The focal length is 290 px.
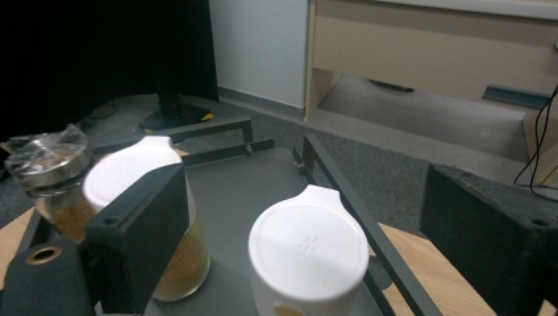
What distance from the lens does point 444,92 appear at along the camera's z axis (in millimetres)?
1345

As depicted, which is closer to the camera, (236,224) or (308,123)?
(236,224)

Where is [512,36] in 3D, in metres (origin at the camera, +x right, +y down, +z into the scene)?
(0.908, -0.474, 1.105)

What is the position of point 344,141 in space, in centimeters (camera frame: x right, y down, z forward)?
(38.9, -9.9, 170.2)

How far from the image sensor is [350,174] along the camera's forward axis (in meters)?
1.493

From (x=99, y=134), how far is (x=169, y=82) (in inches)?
23.01

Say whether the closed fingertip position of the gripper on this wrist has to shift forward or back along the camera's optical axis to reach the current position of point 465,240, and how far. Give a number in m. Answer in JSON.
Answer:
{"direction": "back", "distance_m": 0.035}

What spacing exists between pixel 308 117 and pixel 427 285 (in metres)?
1.540

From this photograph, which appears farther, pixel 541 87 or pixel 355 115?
pixel 355 115

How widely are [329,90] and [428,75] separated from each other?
87.5 cm

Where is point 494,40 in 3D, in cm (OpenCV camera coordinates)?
(86.3, -47.3, 113.8)

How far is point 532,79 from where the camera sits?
1.150 meters

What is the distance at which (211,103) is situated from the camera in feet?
6.661

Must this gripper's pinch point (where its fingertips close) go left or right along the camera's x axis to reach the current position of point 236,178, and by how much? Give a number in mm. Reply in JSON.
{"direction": "left", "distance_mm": 63}

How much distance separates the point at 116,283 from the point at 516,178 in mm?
1850

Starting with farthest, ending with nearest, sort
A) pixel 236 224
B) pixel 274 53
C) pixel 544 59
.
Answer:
pixel 274 53
pixel 544 59
pixel 236 224

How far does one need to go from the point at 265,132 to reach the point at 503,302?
67.65 inches

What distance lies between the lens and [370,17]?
4.260 feet

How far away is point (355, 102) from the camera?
80.60 inches

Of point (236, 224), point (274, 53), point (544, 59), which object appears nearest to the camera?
point (236, 224)

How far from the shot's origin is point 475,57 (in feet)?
3.938

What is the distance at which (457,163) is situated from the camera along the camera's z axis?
60.99 inches

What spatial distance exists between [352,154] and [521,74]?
0.802 metres

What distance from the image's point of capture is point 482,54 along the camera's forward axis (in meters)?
1.184

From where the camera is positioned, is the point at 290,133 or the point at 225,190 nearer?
the point at 225,190

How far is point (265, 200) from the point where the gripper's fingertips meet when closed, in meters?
0.233

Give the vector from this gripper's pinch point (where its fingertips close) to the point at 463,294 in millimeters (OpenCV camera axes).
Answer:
(244, 179, 275)
